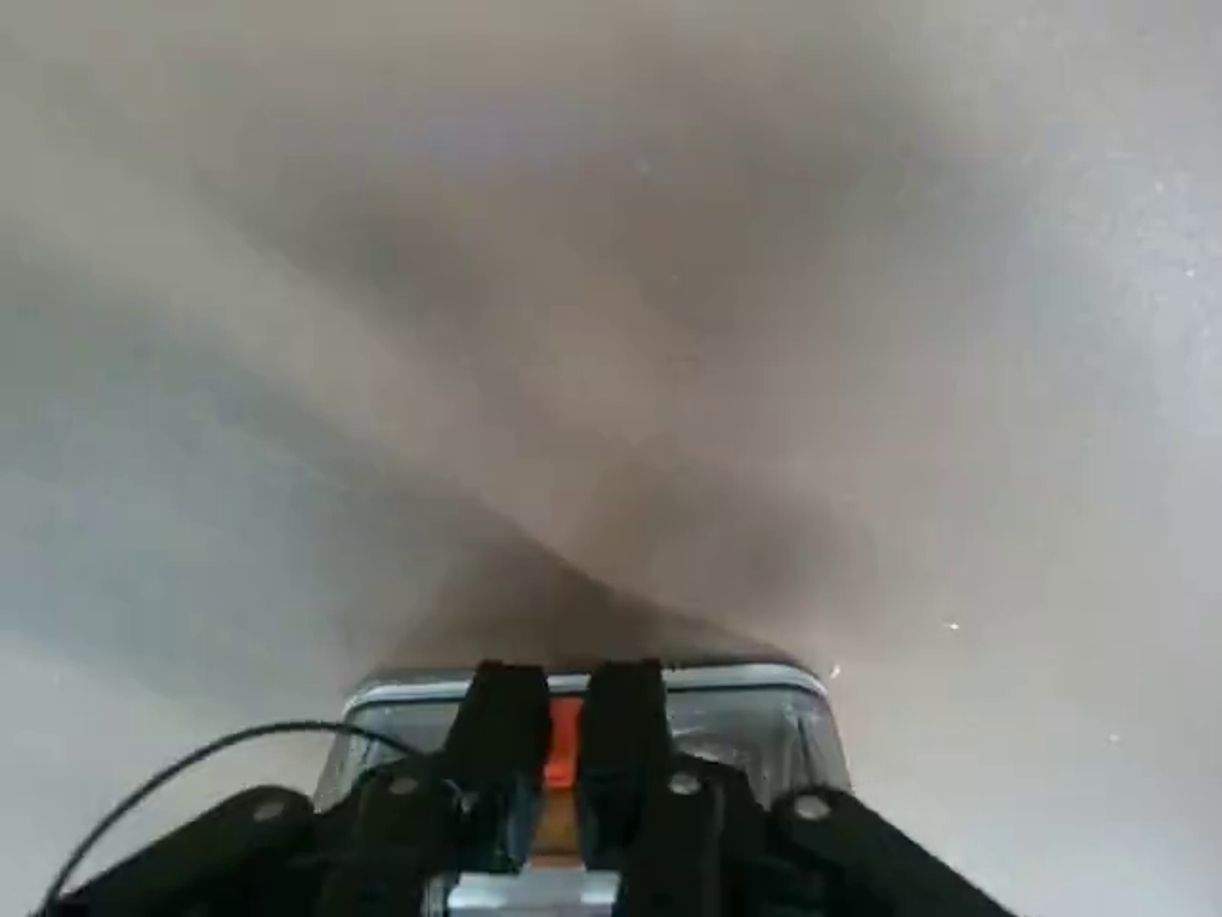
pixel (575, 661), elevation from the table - 0.000 m
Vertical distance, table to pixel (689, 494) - 0.000 m
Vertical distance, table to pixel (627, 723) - 0.050 m
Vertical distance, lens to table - 0.120 m
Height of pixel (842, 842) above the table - 0.076 m
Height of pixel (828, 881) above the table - 0.079 m
